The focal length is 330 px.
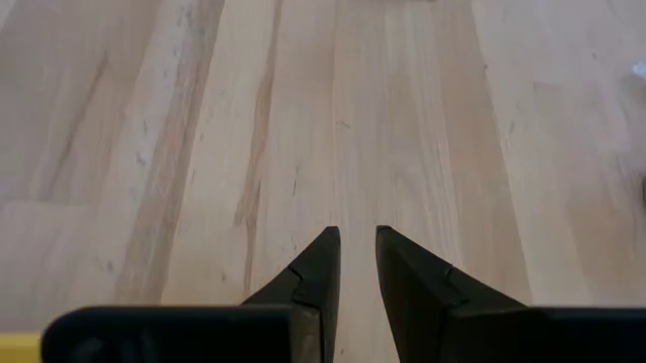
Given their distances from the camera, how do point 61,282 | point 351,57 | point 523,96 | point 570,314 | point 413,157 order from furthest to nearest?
1. point 523,96
2. point 351,57
3. point 413,157
4. point 61,282
5. point 570,314

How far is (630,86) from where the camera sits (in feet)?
1.068

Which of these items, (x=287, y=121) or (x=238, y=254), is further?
(x=287, y=121)

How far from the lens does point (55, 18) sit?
234 mm

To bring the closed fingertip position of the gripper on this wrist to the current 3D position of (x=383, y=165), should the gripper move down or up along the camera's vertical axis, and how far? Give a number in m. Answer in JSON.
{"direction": "up", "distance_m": 0.032}

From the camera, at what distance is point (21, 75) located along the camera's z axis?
0.213m

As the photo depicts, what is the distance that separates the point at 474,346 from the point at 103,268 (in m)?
0.196

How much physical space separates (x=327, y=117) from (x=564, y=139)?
0.210 meters

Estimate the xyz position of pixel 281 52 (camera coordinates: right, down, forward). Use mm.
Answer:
(-35, -104, 260)

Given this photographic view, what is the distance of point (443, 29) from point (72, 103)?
1.010 feet

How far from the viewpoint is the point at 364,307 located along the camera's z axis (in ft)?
0.646

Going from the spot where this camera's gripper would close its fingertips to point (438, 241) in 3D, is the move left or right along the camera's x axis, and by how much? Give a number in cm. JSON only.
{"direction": "right", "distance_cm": 6.7}

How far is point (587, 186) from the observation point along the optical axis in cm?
26.6

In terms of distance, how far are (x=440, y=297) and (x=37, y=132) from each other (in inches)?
9.82

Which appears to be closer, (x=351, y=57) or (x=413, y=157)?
(x=413, y=157)

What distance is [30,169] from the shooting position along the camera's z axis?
0.192 meters

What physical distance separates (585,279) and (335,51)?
0.837 ft

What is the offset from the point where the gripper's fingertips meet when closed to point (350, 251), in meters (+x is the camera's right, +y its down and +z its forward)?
(0.006, 0.025, 0.099)

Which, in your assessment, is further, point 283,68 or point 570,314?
point 283,68

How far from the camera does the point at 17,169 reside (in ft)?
0.625

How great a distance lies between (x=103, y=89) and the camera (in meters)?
0.220

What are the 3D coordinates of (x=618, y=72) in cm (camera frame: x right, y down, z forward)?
(30.0, -11.5, 33.2)

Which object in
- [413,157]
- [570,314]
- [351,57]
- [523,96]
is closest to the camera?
[570,314]

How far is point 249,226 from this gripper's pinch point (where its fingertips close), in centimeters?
11.0

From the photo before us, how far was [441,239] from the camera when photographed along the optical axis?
0.733ft

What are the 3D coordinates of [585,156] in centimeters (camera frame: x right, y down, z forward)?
(22.4, -2.3, 27.8)

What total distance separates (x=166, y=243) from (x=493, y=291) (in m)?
0.179
